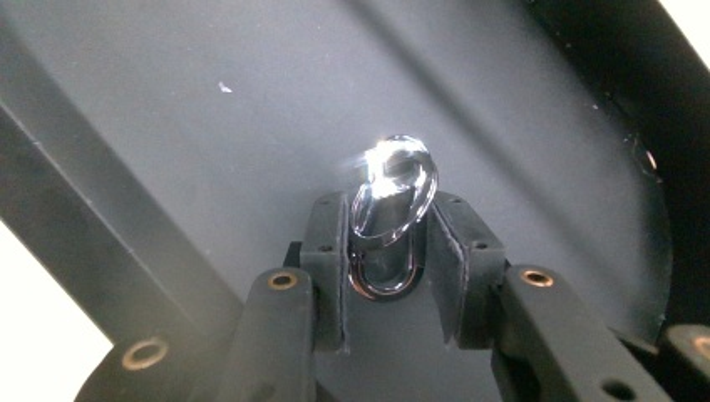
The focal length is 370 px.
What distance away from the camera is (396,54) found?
0.117 metres

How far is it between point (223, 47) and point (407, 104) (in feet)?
0.200

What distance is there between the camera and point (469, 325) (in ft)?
0.253

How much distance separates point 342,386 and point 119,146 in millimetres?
105

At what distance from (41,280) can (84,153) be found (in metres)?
0.043

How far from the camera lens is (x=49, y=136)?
11.3 cm

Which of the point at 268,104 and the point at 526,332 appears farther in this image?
the point at 268,104

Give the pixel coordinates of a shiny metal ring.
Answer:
(394,211)

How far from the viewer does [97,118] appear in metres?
0.114

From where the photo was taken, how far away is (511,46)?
11.8 cm

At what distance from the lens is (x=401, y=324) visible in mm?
119

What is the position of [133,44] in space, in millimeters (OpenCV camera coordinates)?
(-70, -49, 114)

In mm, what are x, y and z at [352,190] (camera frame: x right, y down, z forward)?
(-1, -3, 99)

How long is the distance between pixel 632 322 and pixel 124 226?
0.557 feet

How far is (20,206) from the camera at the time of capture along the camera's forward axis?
93mm

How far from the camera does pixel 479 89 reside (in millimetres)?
118

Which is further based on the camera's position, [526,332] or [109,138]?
[109,138]

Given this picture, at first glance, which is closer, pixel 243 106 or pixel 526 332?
pixel 526 332
